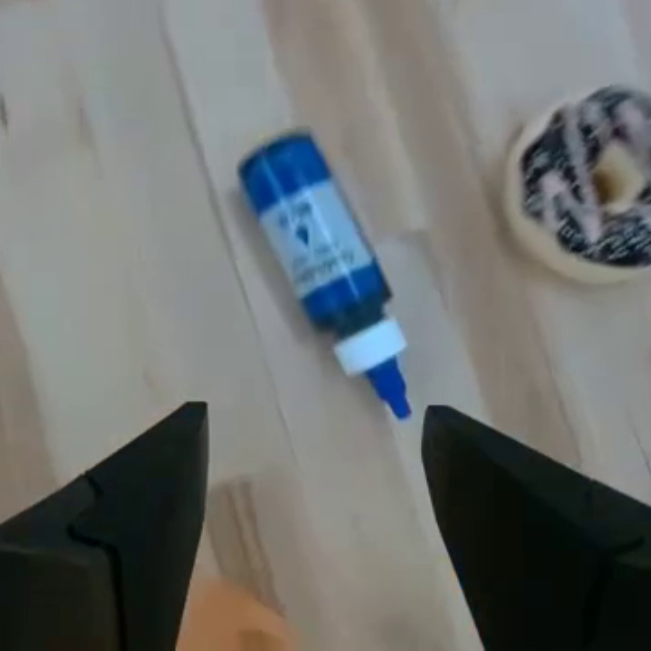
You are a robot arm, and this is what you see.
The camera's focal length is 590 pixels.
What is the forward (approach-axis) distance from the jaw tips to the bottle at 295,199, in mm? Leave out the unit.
130
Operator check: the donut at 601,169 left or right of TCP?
right
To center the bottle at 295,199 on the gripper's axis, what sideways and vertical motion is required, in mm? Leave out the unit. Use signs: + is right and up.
(2, 23)
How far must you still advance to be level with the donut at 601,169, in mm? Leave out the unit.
161
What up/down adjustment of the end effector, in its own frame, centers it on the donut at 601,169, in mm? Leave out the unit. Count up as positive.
33
